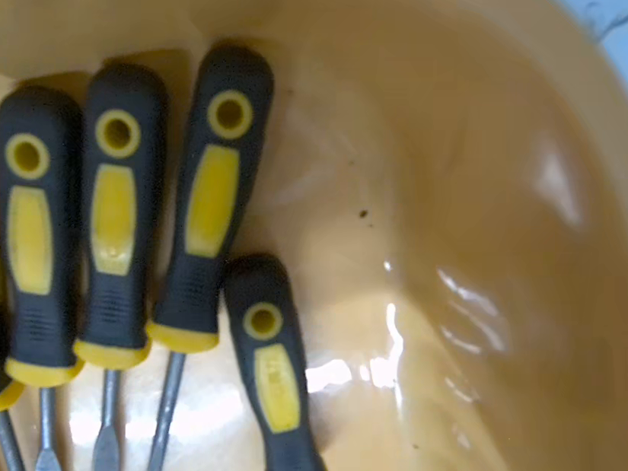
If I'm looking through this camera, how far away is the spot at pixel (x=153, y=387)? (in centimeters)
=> 13.0 cm
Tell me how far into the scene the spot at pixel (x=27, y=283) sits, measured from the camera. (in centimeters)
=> 10.4 cm
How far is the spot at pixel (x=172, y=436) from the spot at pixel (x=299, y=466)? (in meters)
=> 0.037 m
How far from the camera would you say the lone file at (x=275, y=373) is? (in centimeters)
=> 11.4 cm
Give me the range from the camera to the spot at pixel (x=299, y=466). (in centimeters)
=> 12.3 cm
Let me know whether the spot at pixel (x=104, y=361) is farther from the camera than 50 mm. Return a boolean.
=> true
